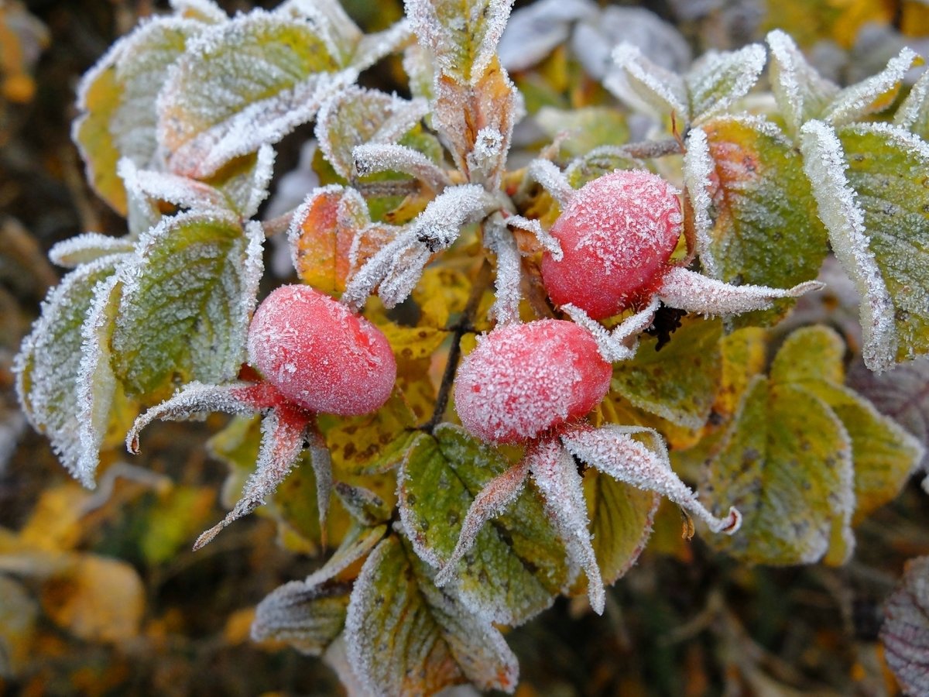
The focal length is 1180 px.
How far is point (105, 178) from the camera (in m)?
0.23
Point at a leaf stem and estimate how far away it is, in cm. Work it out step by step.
Location: (456, 345)
Opposite edges: (428, 431), (486, 260)
Apparent size = √((486 − 428)² + (431 − 260)²) = 181 px
Real size ≈ 2.9 cm
Distance = focal length × real size / apparent size = 1180 × 2.9 / 181 = 18.9 cm
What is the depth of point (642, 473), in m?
0.15
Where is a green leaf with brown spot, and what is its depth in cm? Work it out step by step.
Location: (500, 547)
Opposite edges: (414, 442), (543, 608)
Apparent size = √((543 − 414)² + (608 − 442)²) = 210 px
Real size ≈ 3.2 cm
Distance = focal length × real size / apparent size = 1180 × 3.2 / 210 = 18.0 cm
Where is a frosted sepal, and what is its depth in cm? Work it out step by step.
Location: (641, 468)
Opposite edges: (574, 429), (739, 526)
Apparent size = √((739 − 574)² + (526 − 429)²) = 191 px
Real size ≈ 2.5 cm
Distance = focal length × real size / apparent size = 1180 × 2.5 / 191 = 15.4 cm
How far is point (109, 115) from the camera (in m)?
0.22
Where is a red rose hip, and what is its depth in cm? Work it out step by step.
Location: (529, 379)
Opposite edges: (455, 405), (600, 355)
Apparent size = √((600 − 455)² + (405 − 355)²) = 153 px
Real size ≈ 2.0 cm
Distance = focal length × real size / apparent size = 1180 × 2.0 / 153 = 15.4 cm
